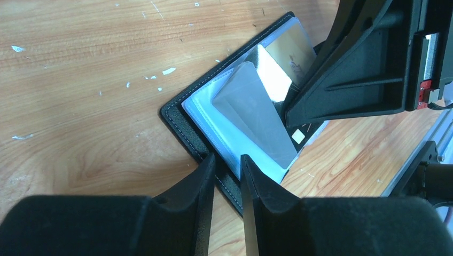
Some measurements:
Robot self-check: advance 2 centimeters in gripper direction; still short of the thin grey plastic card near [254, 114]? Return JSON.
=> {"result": true}
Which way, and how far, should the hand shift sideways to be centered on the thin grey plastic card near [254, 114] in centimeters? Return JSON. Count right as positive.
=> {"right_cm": 1.7}
